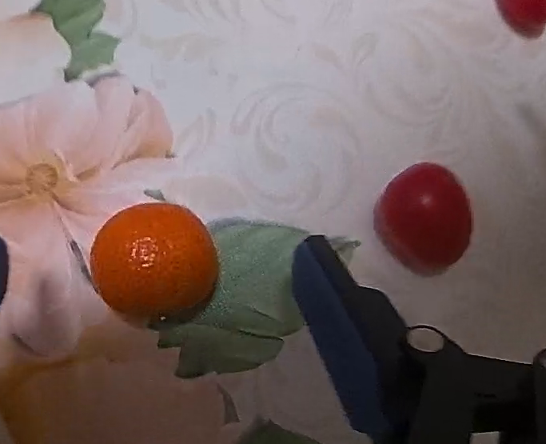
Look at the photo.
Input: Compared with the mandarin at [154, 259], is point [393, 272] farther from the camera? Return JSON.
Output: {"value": true}
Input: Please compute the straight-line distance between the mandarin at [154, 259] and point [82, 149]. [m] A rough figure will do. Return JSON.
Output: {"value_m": 0.06}
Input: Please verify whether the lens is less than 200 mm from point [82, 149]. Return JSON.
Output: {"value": true}
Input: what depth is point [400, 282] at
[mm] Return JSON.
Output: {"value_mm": 167}
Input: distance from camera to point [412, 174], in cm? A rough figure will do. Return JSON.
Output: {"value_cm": 16}
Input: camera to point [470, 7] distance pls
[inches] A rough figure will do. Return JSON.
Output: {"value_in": 8}
